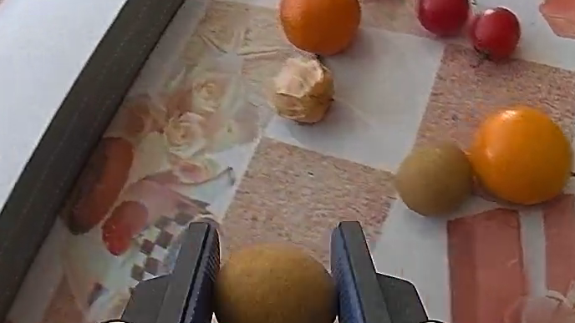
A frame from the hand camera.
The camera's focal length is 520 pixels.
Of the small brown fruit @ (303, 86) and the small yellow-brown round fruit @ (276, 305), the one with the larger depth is the small brown fruit.
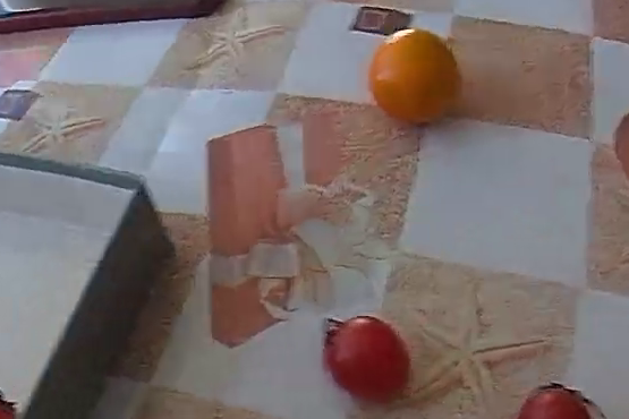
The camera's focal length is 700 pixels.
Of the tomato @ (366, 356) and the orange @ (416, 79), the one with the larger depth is the orange.
